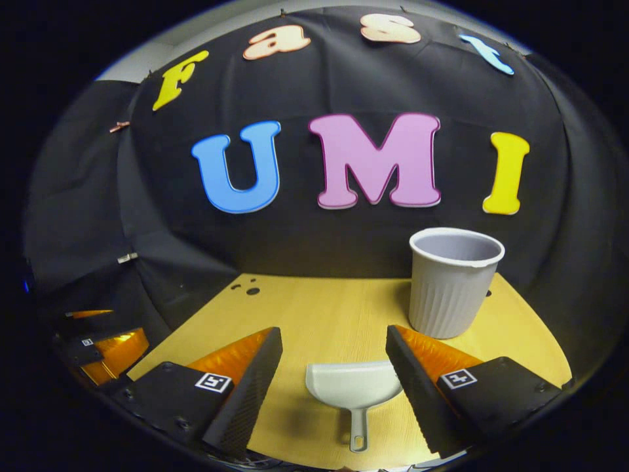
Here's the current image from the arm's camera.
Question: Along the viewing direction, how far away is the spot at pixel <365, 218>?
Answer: about 54.0 centimetres

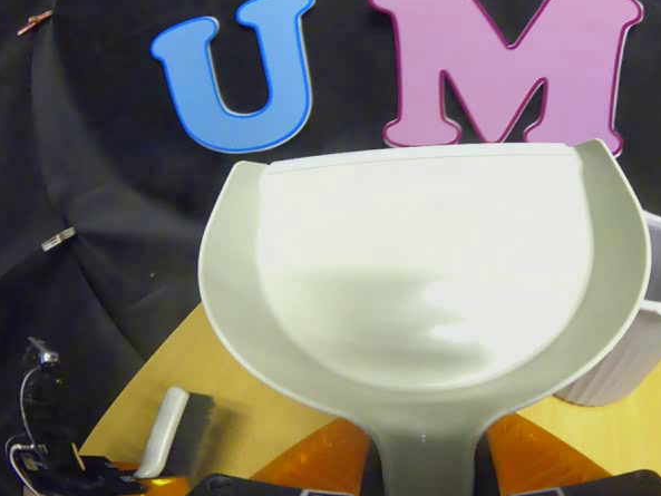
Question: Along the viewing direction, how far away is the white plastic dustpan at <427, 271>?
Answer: about 15.7 centimetres

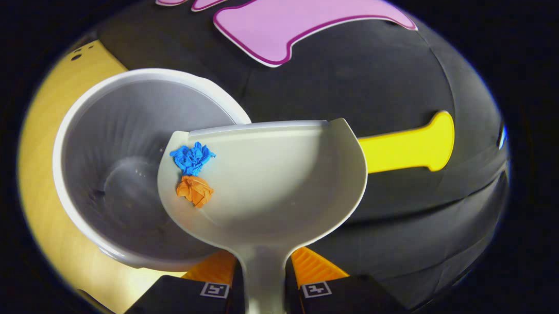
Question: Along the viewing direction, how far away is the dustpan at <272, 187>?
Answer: about 15.7 centimetres

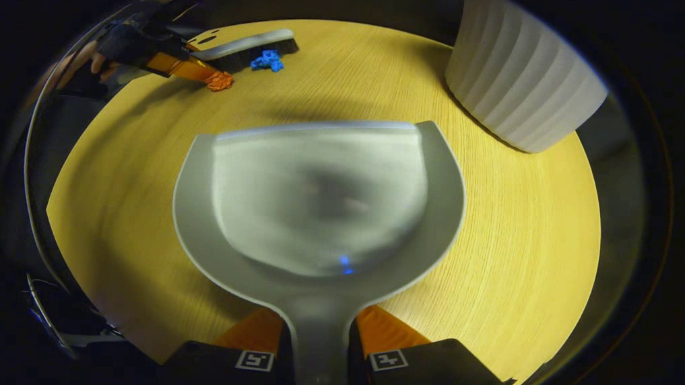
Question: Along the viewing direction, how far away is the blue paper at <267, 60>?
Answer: about 22.5 centimetres

